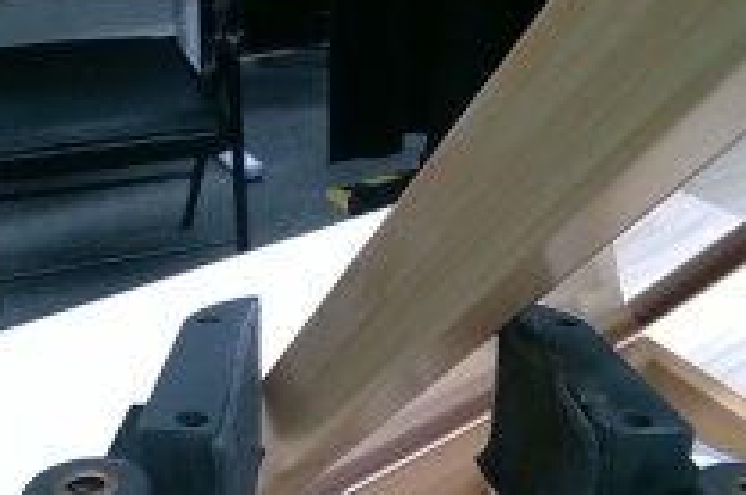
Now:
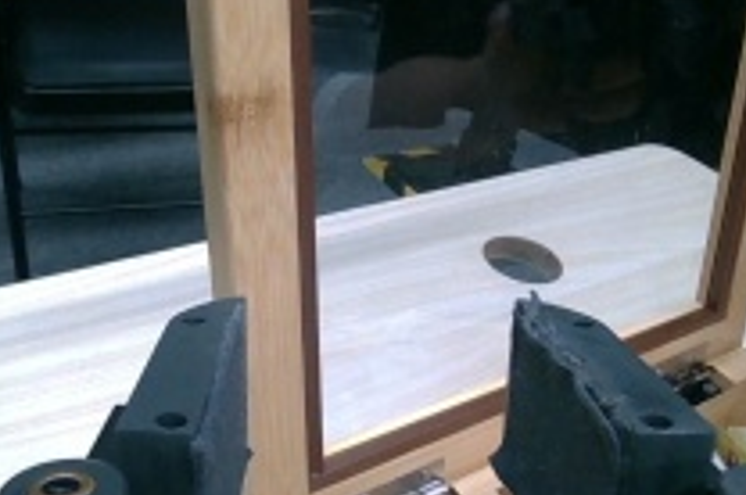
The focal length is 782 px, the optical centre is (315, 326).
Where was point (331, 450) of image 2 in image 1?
hidden
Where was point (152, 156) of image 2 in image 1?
[118, 210]
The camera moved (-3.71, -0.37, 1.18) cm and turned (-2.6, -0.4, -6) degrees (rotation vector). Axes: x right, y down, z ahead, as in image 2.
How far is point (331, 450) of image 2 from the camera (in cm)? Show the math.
In image 1: hidden, so can't triangulate
Estimated depth ≈ 21.9 cm
